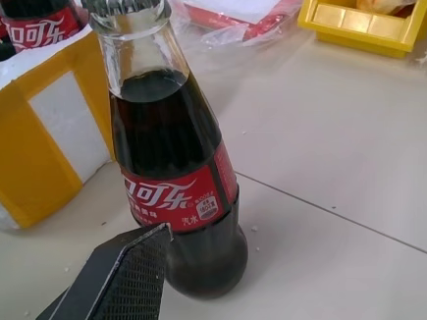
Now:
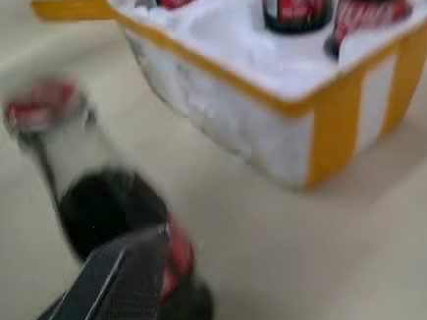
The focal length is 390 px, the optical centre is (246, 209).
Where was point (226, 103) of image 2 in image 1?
out of view
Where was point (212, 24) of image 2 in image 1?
out of view
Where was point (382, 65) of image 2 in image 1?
[53, 85]
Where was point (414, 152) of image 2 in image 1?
hidden
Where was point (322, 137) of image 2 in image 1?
[6, 175]
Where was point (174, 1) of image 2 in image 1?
out of view
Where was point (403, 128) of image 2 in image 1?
hidden
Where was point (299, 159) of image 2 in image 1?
out of view
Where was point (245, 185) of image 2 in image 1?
out of view
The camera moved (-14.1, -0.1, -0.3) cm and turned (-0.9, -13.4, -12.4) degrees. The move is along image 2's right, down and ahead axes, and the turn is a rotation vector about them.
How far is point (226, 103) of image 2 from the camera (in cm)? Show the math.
In image 1: out of view, so can't triangulate
Estimated depth ≈ 29.4 cm
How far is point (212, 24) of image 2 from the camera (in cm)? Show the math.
In image 1: out of view, so can't triangulate
Estimated depth ≈ 34.4 cm
